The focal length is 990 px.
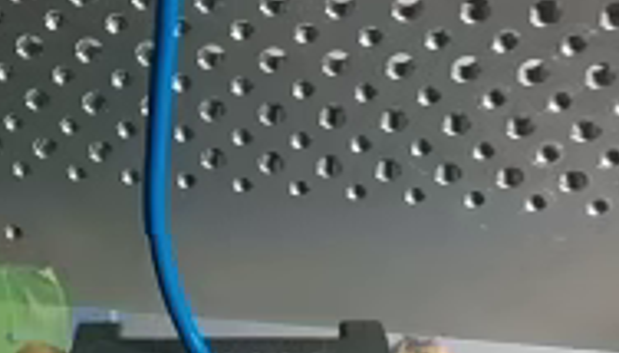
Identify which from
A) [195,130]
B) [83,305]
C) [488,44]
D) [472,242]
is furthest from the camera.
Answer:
[83,305]

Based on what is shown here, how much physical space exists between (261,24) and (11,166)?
0.356ft

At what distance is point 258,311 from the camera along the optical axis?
0.382 metres

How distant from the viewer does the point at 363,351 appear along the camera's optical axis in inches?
4.67

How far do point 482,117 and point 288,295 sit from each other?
0.103m

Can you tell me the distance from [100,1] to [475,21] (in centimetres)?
11.5

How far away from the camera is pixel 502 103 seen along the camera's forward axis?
0.322 m

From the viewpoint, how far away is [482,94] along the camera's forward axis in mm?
320

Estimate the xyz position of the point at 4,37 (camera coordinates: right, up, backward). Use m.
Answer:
(-0.099, 0.045, -0.317)

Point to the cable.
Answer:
(166,61)

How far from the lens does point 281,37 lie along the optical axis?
1.023ft

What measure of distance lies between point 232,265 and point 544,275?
113 millimetres

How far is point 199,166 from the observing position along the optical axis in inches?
13.51

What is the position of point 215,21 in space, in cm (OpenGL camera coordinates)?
(-2.9, 4.8, -31.0)

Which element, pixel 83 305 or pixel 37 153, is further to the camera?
pixel 83 305

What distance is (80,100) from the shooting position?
0.330 meters

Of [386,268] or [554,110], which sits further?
[386,268]

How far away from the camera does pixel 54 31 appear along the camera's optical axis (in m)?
0.315
